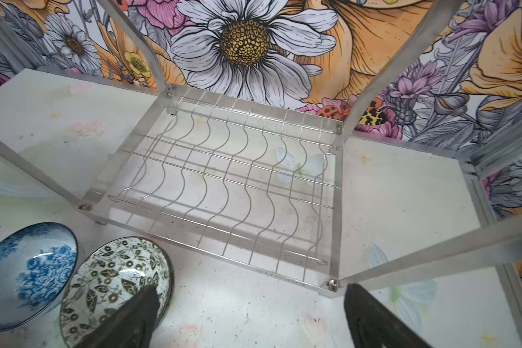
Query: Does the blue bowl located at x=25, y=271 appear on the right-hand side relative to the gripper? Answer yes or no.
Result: no
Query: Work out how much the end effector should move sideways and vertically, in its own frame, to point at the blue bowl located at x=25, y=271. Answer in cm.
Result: left 32.0 centimetres, down 14.0 centimetres
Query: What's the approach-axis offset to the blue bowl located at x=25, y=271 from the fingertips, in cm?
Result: approximately 13.8 centimetres
